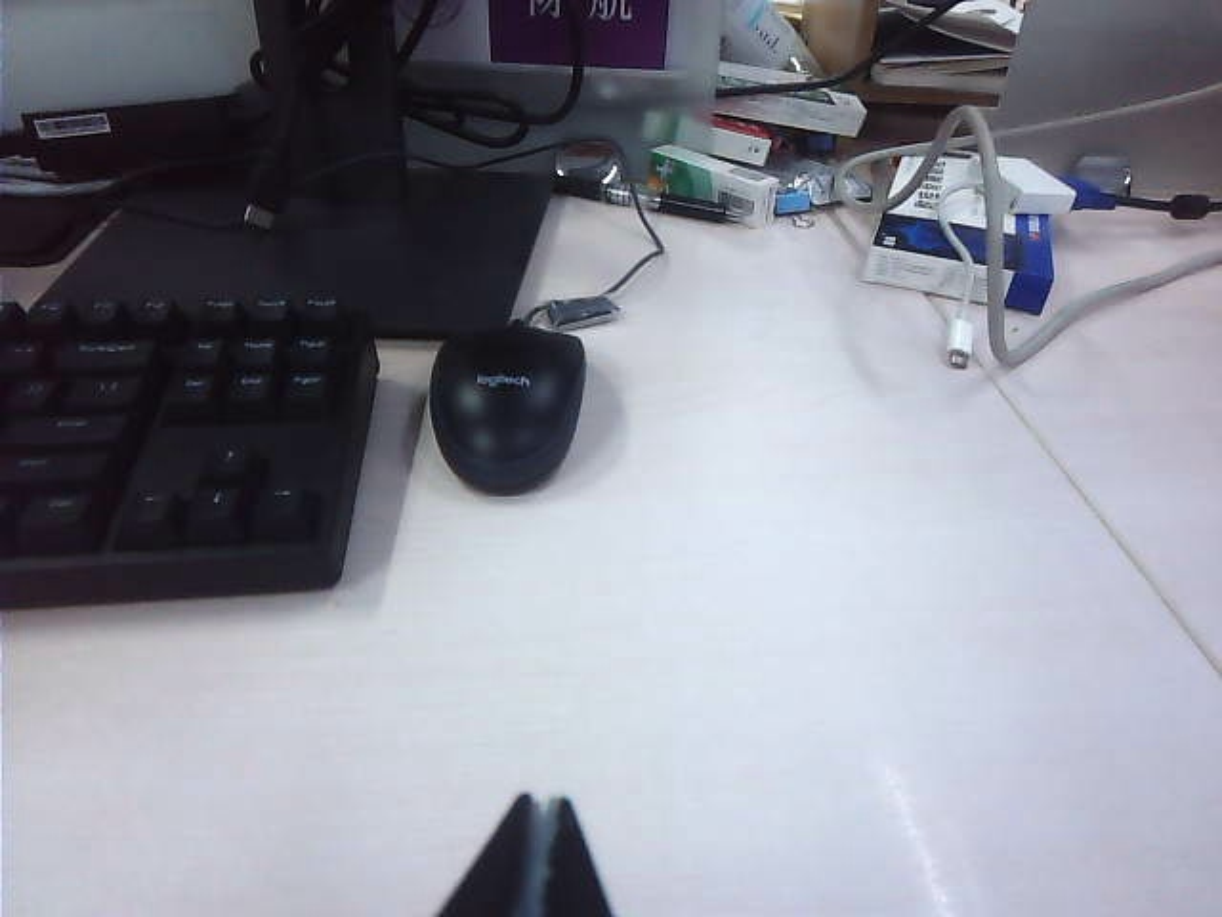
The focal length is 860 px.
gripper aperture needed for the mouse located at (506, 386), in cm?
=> 5.7cm
